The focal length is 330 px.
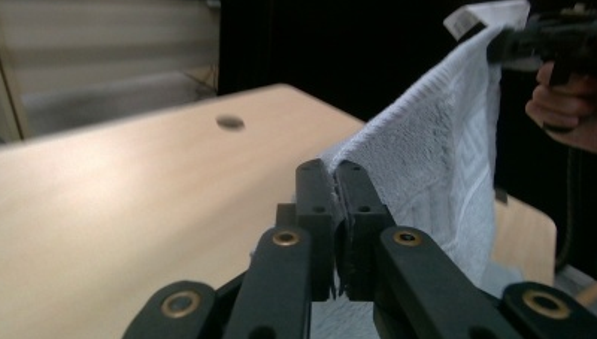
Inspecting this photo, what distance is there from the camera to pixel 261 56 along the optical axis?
1541 mm

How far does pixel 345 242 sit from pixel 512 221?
1.738 ft

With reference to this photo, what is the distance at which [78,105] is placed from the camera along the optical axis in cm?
167.8

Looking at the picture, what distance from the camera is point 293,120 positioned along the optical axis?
2.081ft

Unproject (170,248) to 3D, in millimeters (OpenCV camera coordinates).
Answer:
(-130, 81, 330)

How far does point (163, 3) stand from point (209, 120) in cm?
130.0

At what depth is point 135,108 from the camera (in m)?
1.809

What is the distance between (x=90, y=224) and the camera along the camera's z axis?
33.1 centimetres

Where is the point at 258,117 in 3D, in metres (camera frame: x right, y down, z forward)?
(-0.075, -0.098, 0.610)

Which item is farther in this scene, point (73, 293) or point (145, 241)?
point (145, 241)

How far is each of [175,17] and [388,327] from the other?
73.25 inches

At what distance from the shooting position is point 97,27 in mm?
1343

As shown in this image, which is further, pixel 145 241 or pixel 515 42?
pixel 145 241

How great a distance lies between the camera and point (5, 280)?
0.269 meters

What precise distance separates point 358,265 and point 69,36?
5.283 feet

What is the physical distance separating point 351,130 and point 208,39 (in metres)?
1.518

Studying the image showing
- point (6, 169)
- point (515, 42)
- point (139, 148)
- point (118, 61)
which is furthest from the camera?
point (118, 61)

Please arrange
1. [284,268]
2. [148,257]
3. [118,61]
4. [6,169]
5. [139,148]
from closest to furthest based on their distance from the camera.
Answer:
[284,268] → [148,257] → [6,169] → [139,148] → [118,61]

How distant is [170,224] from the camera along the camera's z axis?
0.355 metres

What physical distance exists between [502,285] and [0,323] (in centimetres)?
48.7

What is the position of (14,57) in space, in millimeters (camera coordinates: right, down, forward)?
(-1027, -404, 1154)

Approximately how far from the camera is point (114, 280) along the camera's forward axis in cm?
28.9

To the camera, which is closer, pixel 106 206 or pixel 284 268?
pixel 284 268
